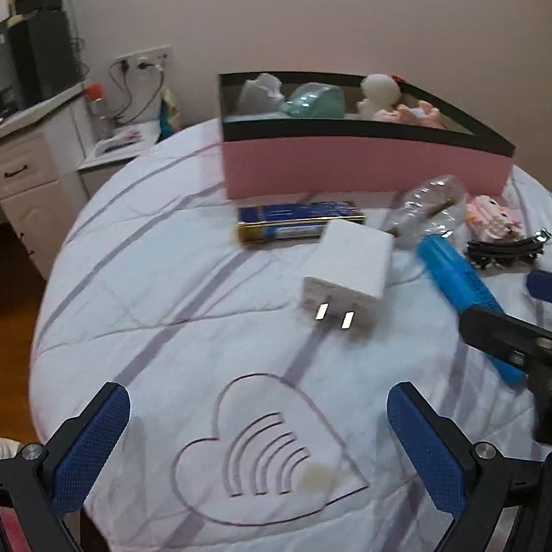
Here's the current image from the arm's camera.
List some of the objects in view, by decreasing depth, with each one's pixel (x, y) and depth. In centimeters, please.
1. white desk: [96, 169], 94.6 cm
2. pink toy figurine: [425, 114], 23.7 cm
3. pink box: [264, 156], 19.6 cm
4. blue battery: [268, 223], 17.5 cm
5. pink toy figurine: [489, 220], 17.1 cm
6. clear plastic wrapper: [437, 206], 17.0 cm
7. black hair clip: [481, 254], 15.7 cm
8. blue marker: [456, 279], 14.1 cm
9. white power adapter: [346, 274], 13.6 cm

